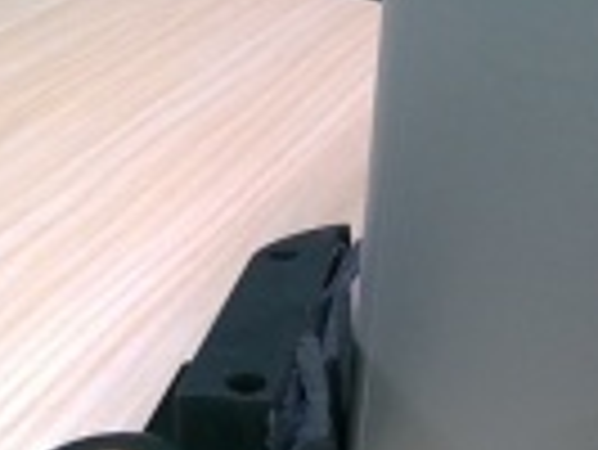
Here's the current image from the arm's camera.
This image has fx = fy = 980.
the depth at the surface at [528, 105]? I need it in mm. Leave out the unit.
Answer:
69
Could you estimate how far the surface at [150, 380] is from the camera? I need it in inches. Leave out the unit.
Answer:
13.1
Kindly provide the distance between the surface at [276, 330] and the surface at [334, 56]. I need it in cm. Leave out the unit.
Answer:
44.4
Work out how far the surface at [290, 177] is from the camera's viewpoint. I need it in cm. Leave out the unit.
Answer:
42.8
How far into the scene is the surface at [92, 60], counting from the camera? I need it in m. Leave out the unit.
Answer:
0.500
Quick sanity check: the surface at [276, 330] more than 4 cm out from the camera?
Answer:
yes
